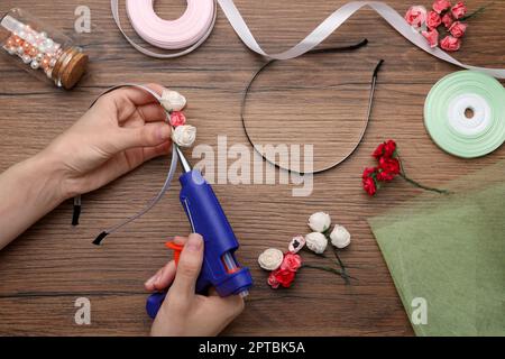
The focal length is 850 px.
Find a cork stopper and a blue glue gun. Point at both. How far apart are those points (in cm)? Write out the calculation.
Cork stopper: at (70, 67), depth ≈ 80.4 cm
Blue glue gun: at (213, 241), depth ≈ 75.6 cm
Gap across the image ≈ 21.2 cm
Depth gap = 80.4 - 75.6 = 4.8 cm
Distance = √(gap across the image² + depth gap²) = √(21.2² + 4.8²) = 21.7 cm
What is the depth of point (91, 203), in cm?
81.9
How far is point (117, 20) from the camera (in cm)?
83.2
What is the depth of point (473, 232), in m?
0.825
